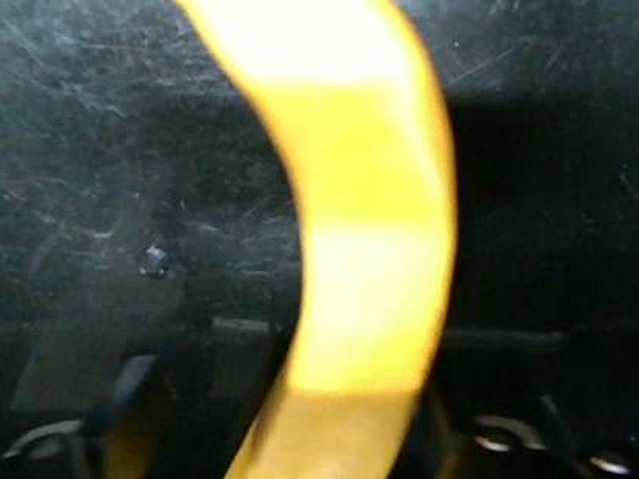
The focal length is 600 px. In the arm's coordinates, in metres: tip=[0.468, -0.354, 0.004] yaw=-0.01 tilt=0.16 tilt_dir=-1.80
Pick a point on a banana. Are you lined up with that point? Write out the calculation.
Banana: pixel (339, 242)
Spot straight below the gripper: (290, 380)
Offset right in the image ~ 0.014 m
Offset up in the image ~ 0.057 m
Image right, in the arm's axes = (cos(yaw), sin(yaw)) = (cos(-0.01), sin(-0.01)) = (1.000, -0.010)
Image up, in the arm's axes = (-sin(yaw), cos(yaw)) = (0.010, 1.000)
Move = offset right * image right + offset up * image up = 0.014 * (1.000, -0.010) + 0.057 * (0.010, 1.000) = (0.015, 0.057) m
Goal = tip + move = (0.468, -0.354) + (0.015, 0.057) = (0.483, -0.297) m
Length of the move = sqrt(0.015**2 + 0.057**2) = 0.059 m
Lined up (within 0.02 m)? 0.059 >= 0.02, so no
